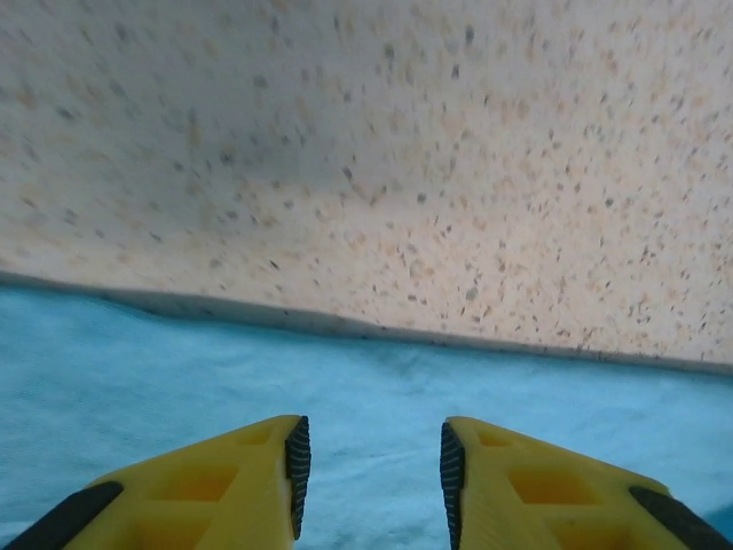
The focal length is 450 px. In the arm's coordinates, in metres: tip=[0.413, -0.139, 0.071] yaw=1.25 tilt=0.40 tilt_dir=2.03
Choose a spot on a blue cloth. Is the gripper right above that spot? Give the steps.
Blue cloth: at (110, 386)
Going straight down, the gripper lands at: (323, 345)
Gap right in the image: about -0.065 m
Gap up in the image: about -0.008 m
Image right, in the arm's axes = (cos(yaw), sin(yaw)) = (cos(1.25), sin(1.25)) = (0.315, 0.949)
Image up, in the arm's axes = (-sin(yaw), cos(yaw)) = (-0.949, 0.315)
Move = gap right * image right + gap up * image up = -0.065 * (0.315, 0.949) + (-0.008) * (-0.949, 0.315) = (-0.013, -0.064) m
Goal = tip + move = (0.413, -0.139) + (-0.013, -0.064) = (0.400, -0.203) m
Distance to move = sqrt((-0.013)^2 + (-0.064)^2) = 0.065 m
Lined up (within 0.02 m)? 0.065 >= 0.02, so no
